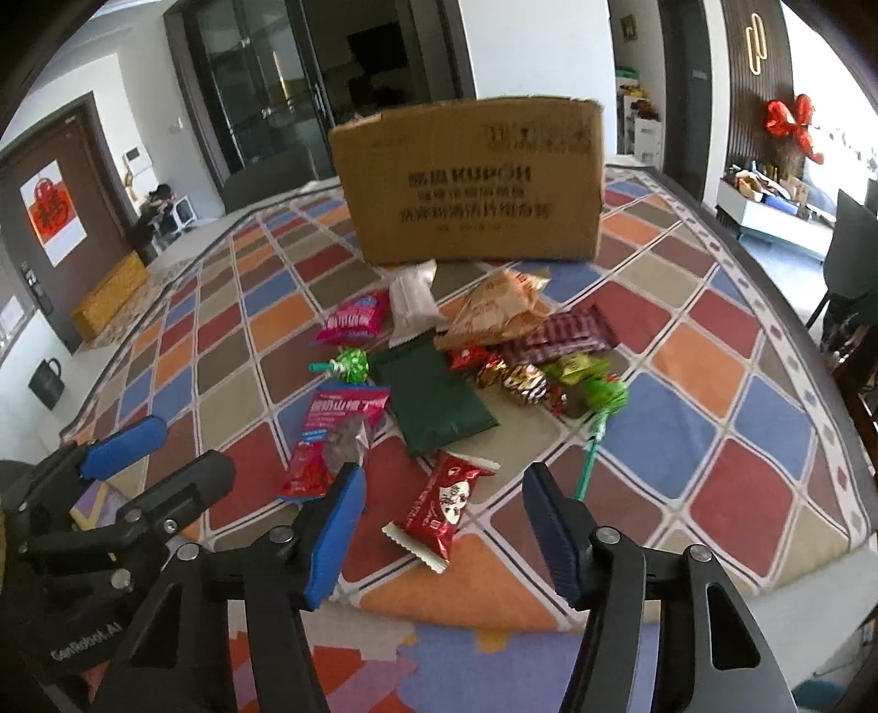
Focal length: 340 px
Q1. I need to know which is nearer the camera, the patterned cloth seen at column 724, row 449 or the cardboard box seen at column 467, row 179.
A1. patterned cloth

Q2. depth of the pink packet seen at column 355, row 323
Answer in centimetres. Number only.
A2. 23

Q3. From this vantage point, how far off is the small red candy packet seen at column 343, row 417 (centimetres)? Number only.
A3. 19

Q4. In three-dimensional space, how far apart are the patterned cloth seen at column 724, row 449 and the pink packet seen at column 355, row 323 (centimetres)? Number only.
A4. 26

